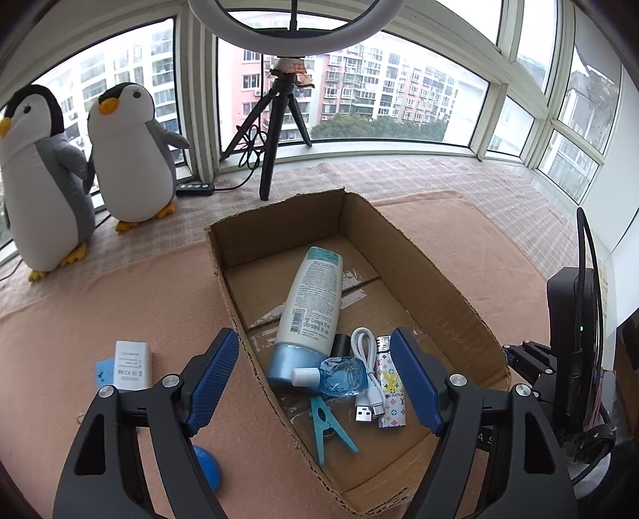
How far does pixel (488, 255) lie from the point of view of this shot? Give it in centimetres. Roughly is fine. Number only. 32
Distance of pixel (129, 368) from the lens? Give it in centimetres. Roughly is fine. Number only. 14
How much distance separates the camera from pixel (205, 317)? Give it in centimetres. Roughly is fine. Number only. 21
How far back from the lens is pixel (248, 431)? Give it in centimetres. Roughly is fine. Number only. 15
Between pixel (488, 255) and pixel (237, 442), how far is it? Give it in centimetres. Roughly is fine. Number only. 41
